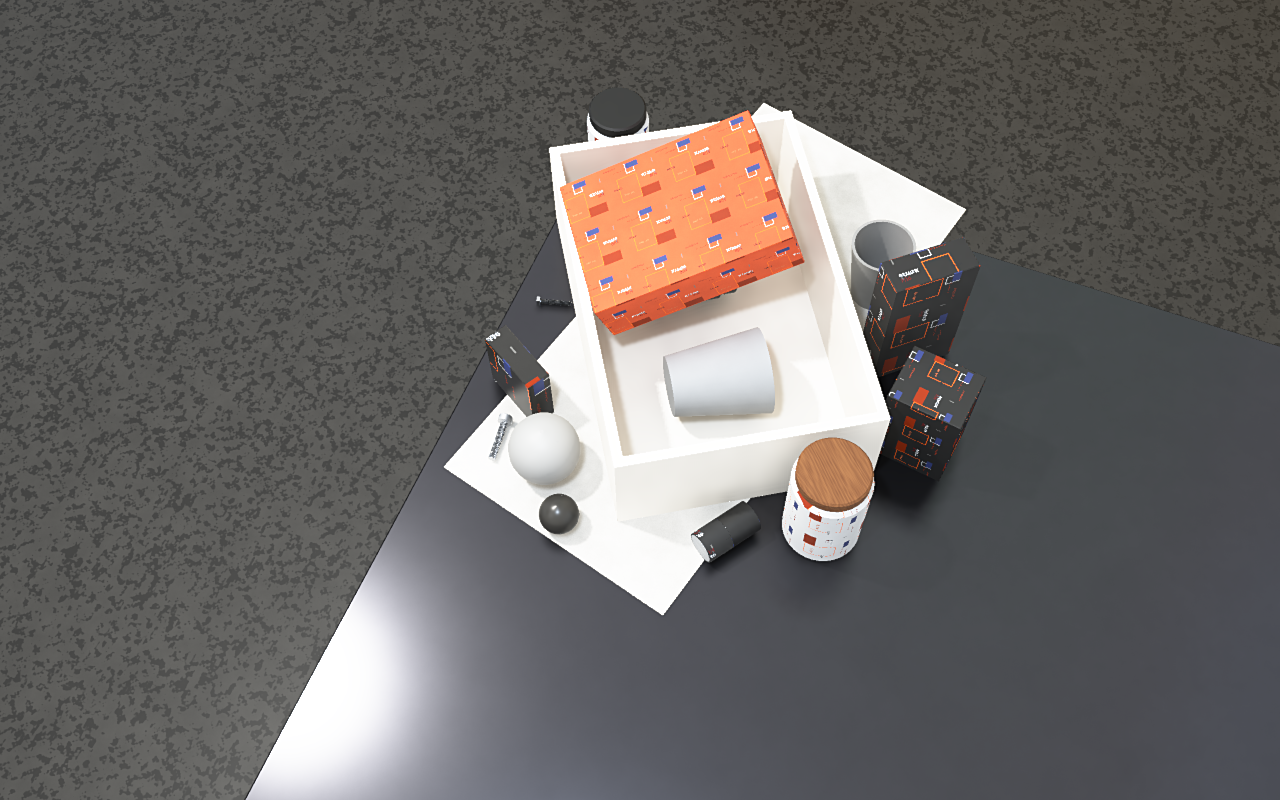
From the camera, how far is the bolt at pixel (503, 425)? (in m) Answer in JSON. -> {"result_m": 1.37}
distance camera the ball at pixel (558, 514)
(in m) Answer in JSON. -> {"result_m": 1.29}
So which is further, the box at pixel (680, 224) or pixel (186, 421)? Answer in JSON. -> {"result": "pixel (186, 421)"}
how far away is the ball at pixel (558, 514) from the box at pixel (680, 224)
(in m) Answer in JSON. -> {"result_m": 0.30}
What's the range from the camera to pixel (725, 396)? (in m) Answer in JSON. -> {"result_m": 1.32}
